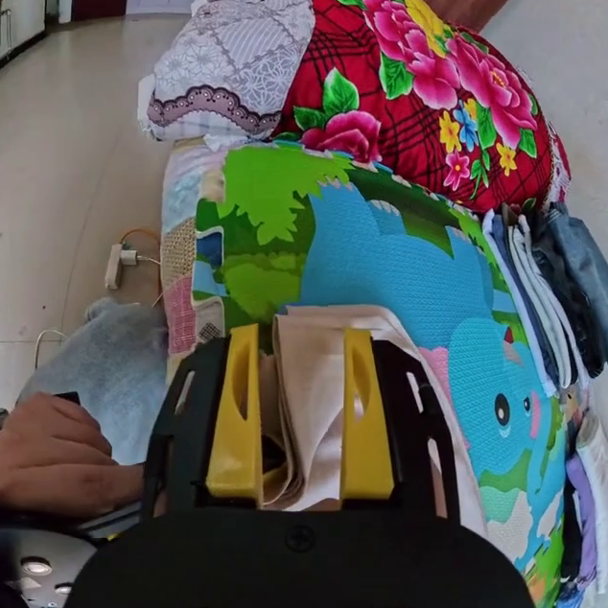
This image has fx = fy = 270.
distance camera the point at (x=372, y=299) 11.7 inches.
What's the straight distance from the point at (x=344, y=191) over to the point at (x=339, y=121)? 3.8 inches.
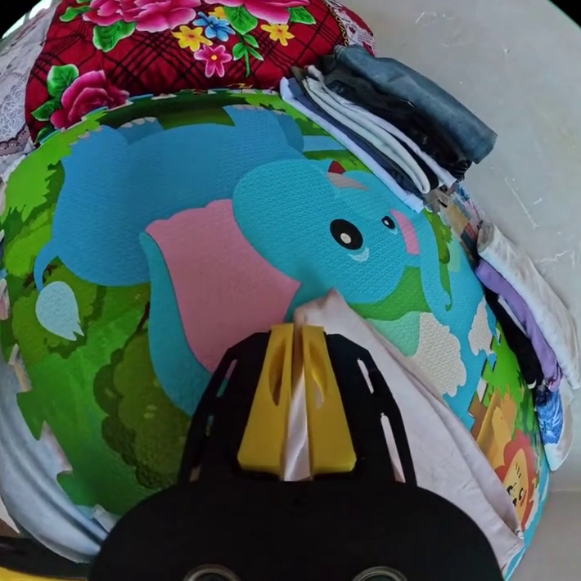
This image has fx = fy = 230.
distance camera the point at (x=236, y=171) 11.0 inches.
What's the straight distance from the point at (x=236, y=171) over to the point at (x=502, y=330)? 24.1 inches.
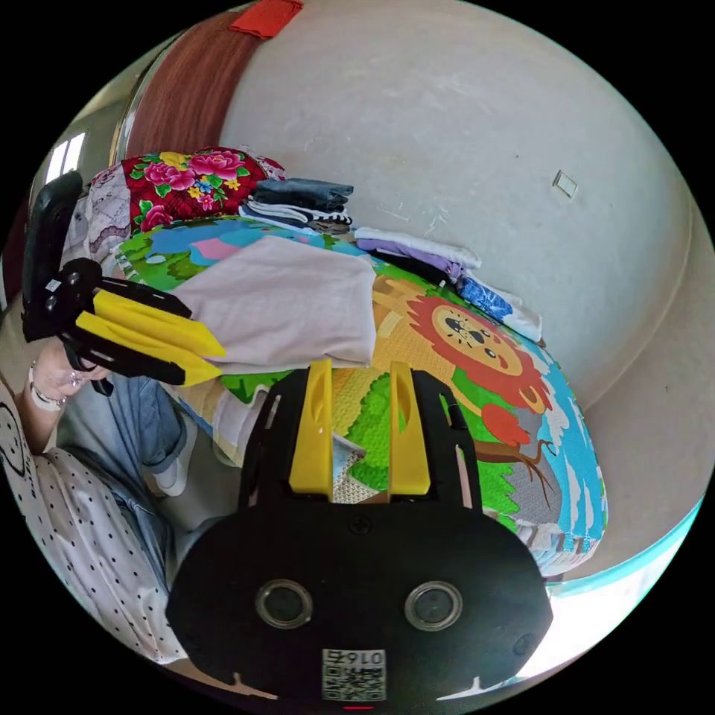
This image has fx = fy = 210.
distance camera the point at (x=234, y=293) 10.0 inches.
What's the straight distance from the point at (x=284, y=263) over to the point at (x=416, y=352)? 11.3 inches.
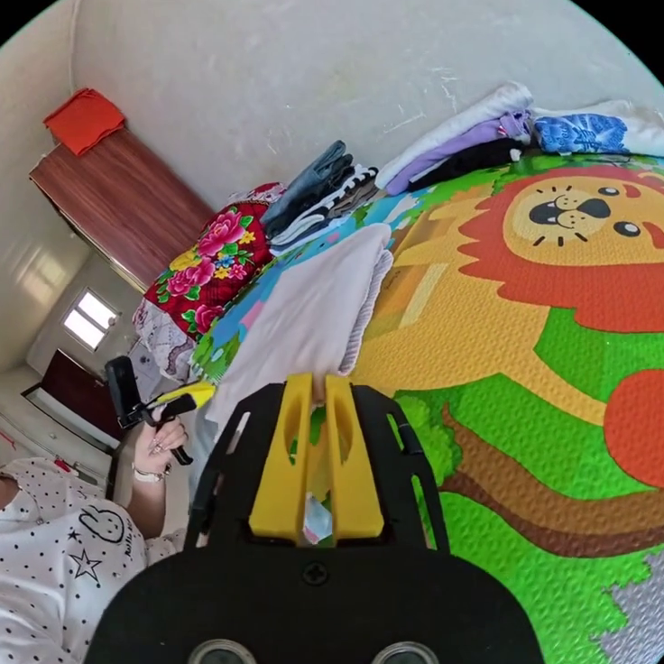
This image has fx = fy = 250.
distance camera the point at (x=128, y=419) 12.7 inches.
What's the straight distance from the point at (x=469, y=225) over to the point at (x=428, y=308)? 7.0 inches.
